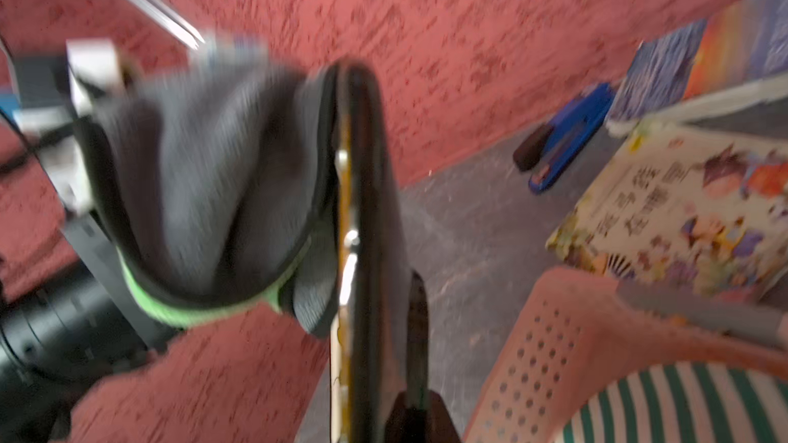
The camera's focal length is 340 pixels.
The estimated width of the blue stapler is 57 mm.
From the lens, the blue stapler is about 452 mm away.
